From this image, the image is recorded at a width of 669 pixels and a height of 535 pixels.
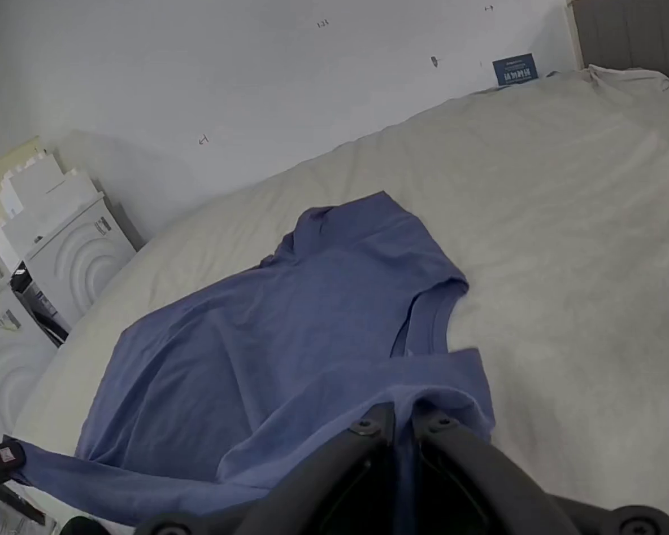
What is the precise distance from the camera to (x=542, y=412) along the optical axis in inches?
6.82

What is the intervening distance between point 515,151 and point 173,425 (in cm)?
66.0

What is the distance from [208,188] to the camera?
1386mm

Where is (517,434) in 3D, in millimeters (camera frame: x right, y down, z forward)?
(117, 115, 172)

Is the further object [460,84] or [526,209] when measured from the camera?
[460,84]

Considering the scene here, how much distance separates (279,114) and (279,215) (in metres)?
0.68

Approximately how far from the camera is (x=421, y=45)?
976mm

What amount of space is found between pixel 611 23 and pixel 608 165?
0.78 m

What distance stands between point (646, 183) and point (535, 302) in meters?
0.26

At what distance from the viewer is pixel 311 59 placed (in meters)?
1.05

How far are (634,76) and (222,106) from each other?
1.44 metres

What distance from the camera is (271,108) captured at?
3.837 feet

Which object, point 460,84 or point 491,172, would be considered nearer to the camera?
point 491,172

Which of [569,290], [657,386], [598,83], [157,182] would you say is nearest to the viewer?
[657,386]

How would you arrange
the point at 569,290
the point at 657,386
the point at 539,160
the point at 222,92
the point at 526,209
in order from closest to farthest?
the point at 657,386 < the point at 569,290 < the point at 526,209 < the point at 539,160 < the point at 222,92

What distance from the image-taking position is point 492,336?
0.793 ft

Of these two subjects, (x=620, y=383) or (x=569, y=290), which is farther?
(x=569, y=290)

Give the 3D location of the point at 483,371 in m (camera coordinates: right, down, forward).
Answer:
(0.110, 0.081, 0.217)

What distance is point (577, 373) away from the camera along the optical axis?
0.18m

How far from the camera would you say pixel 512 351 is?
0.726 feet

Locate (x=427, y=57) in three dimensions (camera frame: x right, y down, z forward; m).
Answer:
(0.308, -0.789, 0.997)

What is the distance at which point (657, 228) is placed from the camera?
217mm

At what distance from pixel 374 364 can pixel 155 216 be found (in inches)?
62.82
